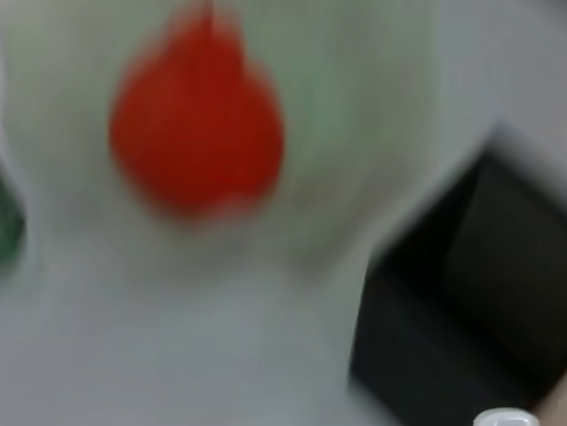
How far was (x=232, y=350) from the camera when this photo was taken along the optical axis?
13.97 inches

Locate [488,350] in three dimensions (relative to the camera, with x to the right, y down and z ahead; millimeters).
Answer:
(97, 65, 357)

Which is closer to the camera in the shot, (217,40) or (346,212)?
(217,40)

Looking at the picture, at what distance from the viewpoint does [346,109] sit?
0.400 meters

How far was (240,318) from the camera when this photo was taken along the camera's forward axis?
14.24 inches

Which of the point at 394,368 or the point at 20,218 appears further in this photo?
the point at 20,218

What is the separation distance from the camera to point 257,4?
43.2 cm

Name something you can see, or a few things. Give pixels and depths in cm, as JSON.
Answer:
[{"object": "holder", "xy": [481, 300], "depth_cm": 34.7}]

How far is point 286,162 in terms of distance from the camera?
393mm

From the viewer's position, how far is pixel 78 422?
0.342 metres

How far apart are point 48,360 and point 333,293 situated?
0.439ft

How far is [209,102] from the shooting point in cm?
33.5

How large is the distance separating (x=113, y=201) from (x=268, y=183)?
0.083 metres

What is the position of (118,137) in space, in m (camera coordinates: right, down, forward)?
(-0.076, -0.035, 0.357)

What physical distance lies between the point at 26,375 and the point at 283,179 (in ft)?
0.494

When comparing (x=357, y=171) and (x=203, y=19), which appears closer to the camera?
(x=203, y=19)

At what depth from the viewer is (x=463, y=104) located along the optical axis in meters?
0.417

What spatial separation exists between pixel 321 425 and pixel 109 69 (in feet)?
0.702
